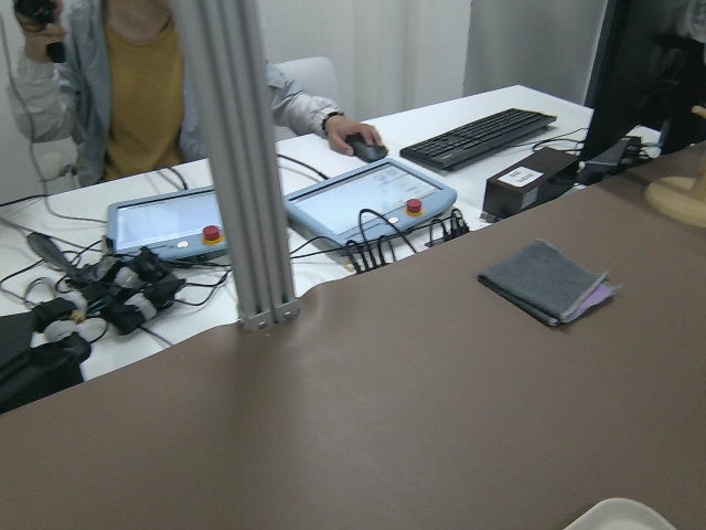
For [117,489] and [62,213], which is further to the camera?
[62,213]

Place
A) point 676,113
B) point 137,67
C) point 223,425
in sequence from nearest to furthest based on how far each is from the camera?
1. point 223,425
2. point 676,113
3. point 137,67

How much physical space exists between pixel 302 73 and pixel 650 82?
1155 millimetres

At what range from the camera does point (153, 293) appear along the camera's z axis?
0.755m

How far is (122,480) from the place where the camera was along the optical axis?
0.438 meters

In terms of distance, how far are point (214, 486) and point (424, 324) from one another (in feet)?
0.928

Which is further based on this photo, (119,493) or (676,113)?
(676,113)

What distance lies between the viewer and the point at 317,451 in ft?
1.514

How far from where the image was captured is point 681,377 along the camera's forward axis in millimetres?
530

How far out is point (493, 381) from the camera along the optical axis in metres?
0.527

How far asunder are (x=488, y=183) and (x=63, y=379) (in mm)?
755

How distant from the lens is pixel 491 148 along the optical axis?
1.225 metres

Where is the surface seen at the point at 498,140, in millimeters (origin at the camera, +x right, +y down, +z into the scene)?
(348, -307, 1236)

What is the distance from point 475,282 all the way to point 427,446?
256 millimetres

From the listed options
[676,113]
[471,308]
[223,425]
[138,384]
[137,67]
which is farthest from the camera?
[137,67]

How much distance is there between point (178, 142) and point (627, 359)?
1.190m

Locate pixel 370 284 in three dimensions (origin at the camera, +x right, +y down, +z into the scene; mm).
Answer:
(21, 21, 654)

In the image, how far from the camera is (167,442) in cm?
46.9

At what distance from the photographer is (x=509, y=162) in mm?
1181

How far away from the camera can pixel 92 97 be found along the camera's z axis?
1.240 metres

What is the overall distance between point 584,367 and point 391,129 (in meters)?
0.945

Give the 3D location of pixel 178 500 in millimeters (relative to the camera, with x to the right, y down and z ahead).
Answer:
(-145, 192, 424)

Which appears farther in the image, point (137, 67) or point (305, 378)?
point (137, 67)
